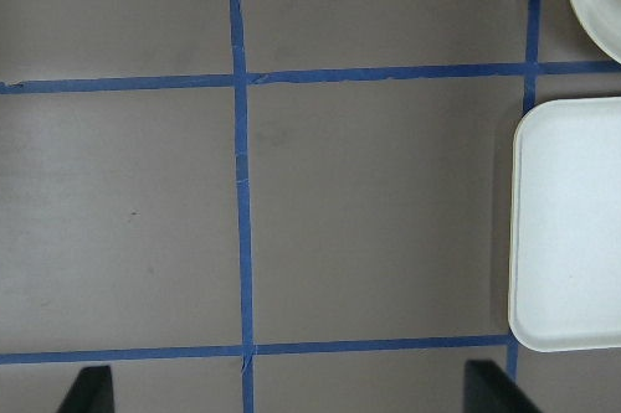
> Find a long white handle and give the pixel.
No long white handle in view
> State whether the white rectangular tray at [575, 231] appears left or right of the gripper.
Right
